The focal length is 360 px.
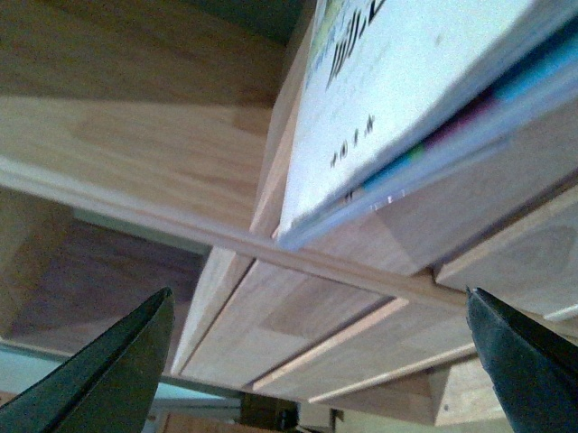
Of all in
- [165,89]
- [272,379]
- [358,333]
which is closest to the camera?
[165,89]

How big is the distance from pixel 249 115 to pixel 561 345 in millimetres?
332

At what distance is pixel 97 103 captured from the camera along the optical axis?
0.298 metres

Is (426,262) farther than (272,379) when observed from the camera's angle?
No

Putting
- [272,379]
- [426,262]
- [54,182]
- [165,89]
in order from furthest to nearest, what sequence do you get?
[272,379] > [165,89] > [426,262] > [54,182]

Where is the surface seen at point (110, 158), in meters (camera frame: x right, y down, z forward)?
(-0.136, -0.048, 0.274)

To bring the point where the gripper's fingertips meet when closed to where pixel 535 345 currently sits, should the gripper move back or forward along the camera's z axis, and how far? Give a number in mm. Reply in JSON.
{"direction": "back", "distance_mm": 25}

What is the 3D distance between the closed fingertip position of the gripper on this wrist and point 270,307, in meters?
0.311

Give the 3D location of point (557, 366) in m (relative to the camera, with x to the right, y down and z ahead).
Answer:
(0.053, 0.029, 0.070)

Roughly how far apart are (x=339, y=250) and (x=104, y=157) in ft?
0.641

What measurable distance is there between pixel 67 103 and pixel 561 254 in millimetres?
400

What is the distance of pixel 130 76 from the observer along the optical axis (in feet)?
1.082

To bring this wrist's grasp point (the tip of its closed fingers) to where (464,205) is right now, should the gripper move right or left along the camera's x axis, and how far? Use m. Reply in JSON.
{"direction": "right", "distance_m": 0.106}

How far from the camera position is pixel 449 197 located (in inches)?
8.95

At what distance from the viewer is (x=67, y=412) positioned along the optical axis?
0.059 m

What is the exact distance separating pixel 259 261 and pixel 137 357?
0.785ft

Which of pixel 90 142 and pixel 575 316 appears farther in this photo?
pixel 575 316

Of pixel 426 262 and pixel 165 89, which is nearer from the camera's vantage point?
pixel 426 262

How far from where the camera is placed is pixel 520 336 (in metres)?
0.079

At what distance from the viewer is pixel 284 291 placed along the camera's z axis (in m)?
0.364

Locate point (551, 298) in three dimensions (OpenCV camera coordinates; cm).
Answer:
(23.6, 7.0, 32.0)

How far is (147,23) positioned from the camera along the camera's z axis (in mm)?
384

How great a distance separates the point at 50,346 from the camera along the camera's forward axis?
0.694 metres

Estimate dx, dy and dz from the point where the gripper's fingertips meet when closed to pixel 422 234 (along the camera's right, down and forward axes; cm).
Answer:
(9.0, -1.2, 16.2)

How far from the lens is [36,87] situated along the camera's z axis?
0.284m

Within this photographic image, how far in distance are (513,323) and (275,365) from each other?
574 mm

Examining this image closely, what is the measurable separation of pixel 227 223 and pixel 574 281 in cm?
28.8
